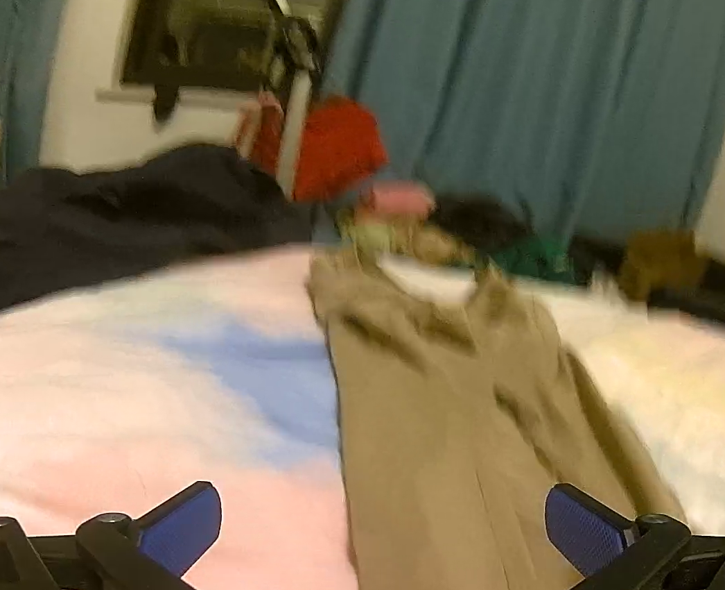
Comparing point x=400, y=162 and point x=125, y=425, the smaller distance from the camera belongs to point x=125, y=425.
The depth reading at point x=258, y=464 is 285 mm.
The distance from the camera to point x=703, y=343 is 746 mm.
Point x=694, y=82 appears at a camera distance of 1659 mm.
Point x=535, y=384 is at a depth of 425 mm.
